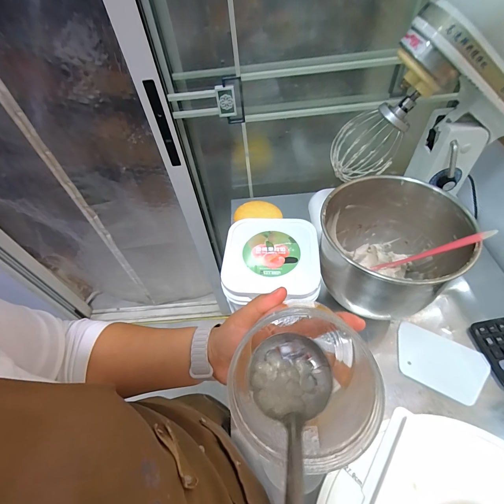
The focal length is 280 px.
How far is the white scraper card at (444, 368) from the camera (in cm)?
50.8
